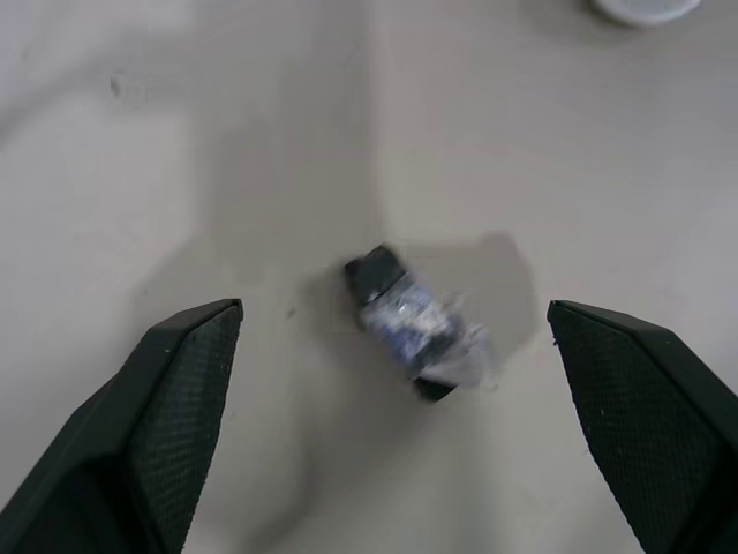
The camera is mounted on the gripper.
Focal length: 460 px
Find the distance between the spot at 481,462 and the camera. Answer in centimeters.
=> 12.0 cm.
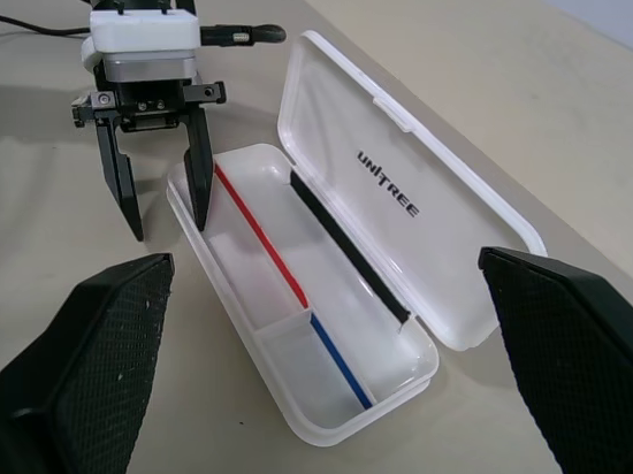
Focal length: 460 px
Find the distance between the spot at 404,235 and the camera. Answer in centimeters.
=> 27.6 cm.
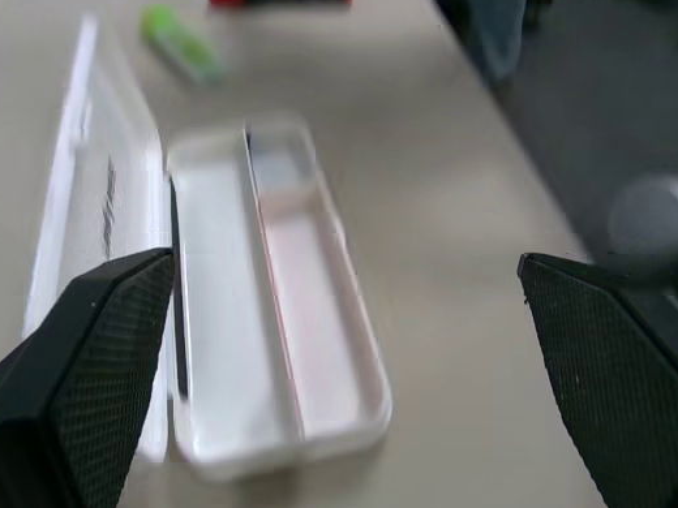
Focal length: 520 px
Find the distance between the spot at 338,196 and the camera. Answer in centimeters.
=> 24.4 cm.
